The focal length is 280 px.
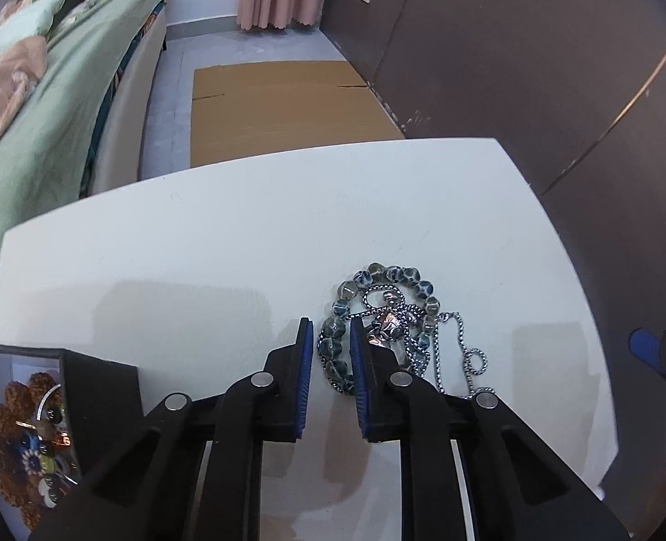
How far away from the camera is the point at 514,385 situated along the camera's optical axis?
0.140 metres

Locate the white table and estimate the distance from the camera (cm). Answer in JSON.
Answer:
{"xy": [191, 246], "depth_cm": 13.2}

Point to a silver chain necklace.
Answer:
(468, 357)

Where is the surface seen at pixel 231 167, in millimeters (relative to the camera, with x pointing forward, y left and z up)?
(155, 61, 62)

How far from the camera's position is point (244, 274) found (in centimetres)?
13.3

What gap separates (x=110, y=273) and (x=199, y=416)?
0.335ft

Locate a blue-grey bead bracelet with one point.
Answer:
(391, 278)

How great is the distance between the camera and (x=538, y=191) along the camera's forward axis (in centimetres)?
49.2

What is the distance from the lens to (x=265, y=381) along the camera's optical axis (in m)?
0.076

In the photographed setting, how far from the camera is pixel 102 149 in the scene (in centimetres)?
32.5

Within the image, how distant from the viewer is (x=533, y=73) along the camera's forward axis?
1.248 feet

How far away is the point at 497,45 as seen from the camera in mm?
422

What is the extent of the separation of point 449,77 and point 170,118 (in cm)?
87.7

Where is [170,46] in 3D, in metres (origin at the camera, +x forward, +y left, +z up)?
(0.905, 0.826, 1.119)

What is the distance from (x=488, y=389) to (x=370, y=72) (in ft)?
3.841

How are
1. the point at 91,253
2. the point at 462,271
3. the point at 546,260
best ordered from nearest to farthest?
the point at 91,253 → the point at 462,271 → the point at 546,260

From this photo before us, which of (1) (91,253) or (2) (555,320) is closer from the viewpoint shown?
(1) (91,253)

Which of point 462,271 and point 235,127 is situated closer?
point 462,271

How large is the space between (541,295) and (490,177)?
0.105 meters

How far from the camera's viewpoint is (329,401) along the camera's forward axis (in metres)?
0.120

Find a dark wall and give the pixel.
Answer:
(558, 76)

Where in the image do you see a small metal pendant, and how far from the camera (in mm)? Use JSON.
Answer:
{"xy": [386, 329], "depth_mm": 135}

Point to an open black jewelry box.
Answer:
[30, 439]
